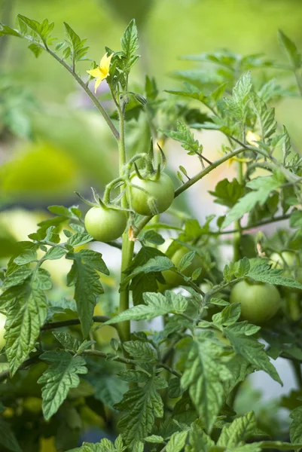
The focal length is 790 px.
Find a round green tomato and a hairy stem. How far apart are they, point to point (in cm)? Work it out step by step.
Round green tomato: pixel (256, 300), depth ≈ 78.9 cm
Hairy stem: pixel (125, 237), depth ≈ 76.6 cm
Offset across the image ≈ 14.5 cm
Depth offset = 78.9 − 76.6 = 2.3 cm
Straight-line distance = √(offset across the image² + depth offset²) = √(14.5² + 2.3²) = 14.7 cm
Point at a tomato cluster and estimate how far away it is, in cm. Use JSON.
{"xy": [138, 203], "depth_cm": 70.9}
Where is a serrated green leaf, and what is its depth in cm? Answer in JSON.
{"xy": [205, 377], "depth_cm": 60.2}
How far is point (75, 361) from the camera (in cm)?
70.7
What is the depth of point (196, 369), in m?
0.606
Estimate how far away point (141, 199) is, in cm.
70.6
